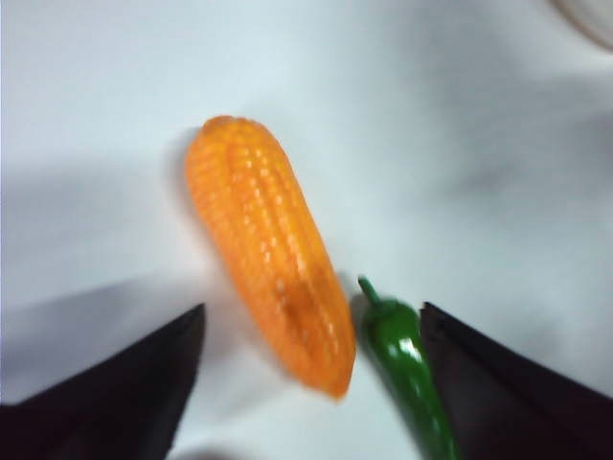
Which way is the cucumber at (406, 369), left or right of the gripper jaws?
right
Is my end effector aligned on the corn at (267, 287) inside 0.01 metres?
nope
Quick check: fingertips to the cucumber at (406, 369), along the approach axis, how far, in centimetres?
5.7
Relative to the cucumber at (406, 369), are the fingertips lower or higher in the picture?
higher
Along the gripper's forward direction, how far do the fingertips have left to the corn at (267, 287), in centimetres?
5.4
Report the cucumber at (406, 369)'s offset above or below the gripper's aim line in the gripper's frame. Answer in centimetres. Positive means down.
6.3
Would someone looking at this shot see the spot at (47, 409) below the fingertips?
yep
